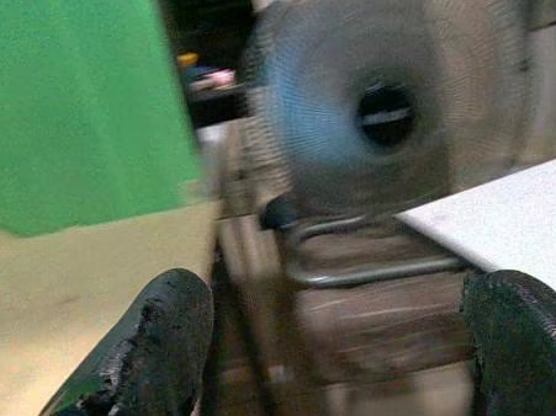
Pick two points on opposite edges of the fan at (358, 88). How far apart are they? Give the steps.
Real size ≈ 46.8 cm
Endpoints: (247, 88), (527, 88)
Size in pixels = 527 - 247 = 280 px
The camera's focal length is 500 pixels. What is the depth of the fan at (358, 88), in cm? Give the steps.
Distance from the camera = focal length * real size / size in pixels = 500 * 46.8 / 280 = 83.6 cm
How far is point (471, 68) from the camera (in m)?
0.796
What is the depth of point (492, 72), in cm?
80.3
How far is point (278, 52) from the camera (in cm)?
79.9
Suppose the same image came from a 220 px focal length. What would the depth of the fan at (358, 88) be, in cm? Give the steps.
Distance from the camera = focal length * real size / size in pixels = 220 * 46.8 / 280 = 36.8 cm
